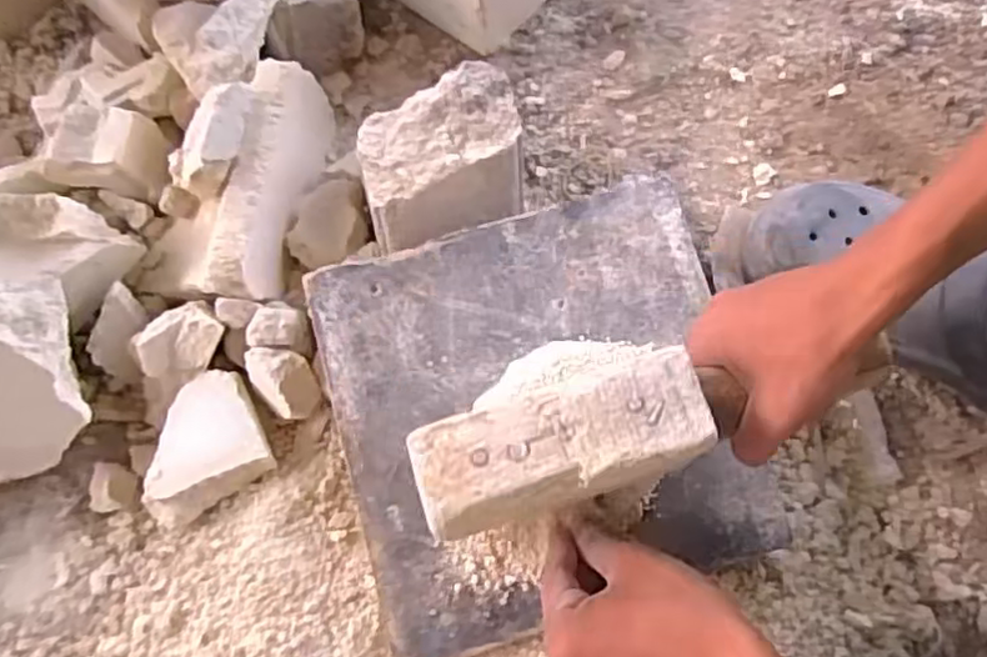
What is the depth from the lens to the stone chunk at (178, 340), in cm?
50.9
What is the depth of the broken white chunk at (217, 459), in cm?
49.2
